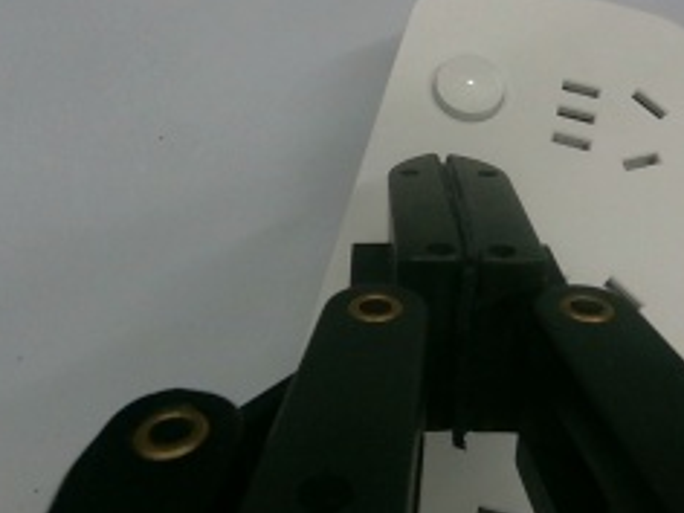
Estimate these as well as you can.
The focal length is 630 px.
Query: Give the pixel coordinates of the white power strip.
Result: x=595, y=169
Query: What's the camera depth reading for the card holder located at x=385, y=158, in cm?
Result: I'd need a view that shows the card holder, and this one doesn't.
